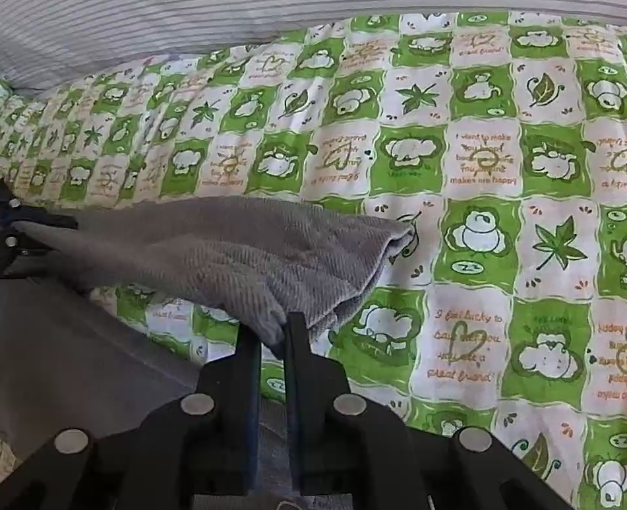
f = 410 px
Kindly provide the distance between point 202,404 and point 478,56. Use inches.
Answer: It comes to 9.6 inches.
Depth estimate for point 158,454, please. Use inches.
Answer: 2.5 inches or so.
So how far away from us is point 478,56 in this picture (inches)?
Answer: Approximately 8.6 inches.
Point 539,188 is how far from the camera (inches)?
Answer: Close to 6.9 inches.
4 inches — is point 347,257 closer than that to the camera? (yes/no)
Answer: no
